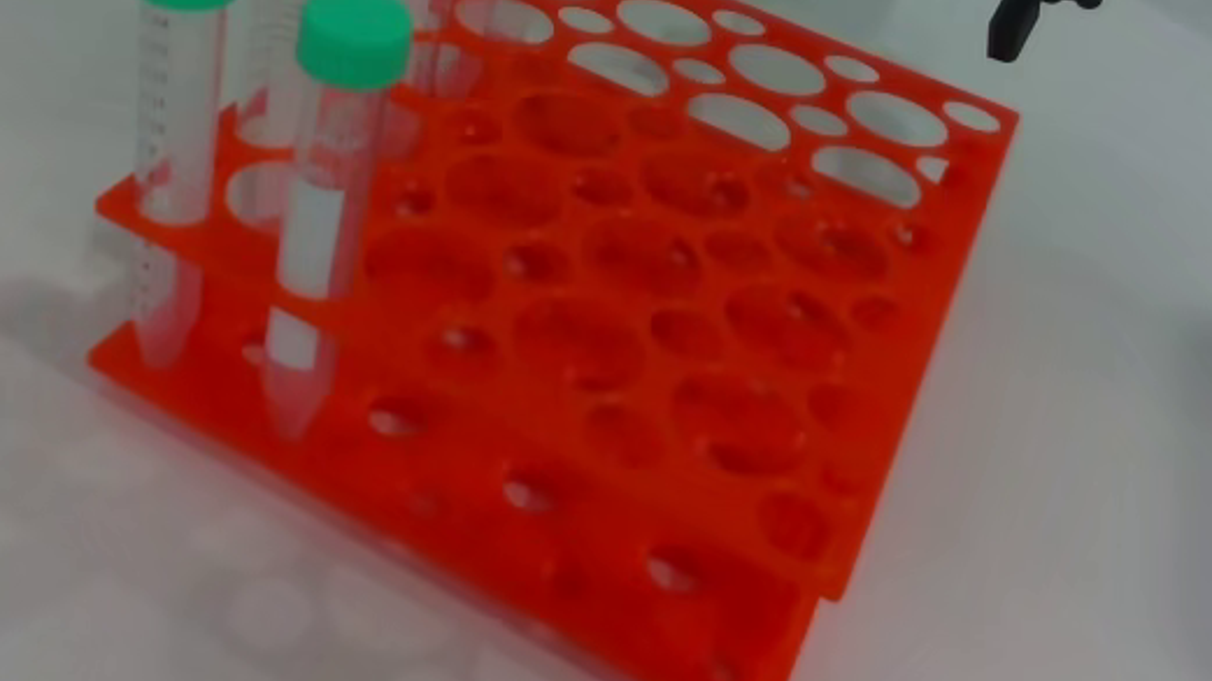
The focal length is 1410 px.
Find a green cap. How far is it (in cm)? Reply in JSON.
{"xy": [354, 29], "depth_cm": 25.7}
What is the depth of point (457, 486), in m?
0.314
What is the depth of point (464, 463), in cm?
31.9
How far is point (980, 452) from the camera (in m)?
0.375
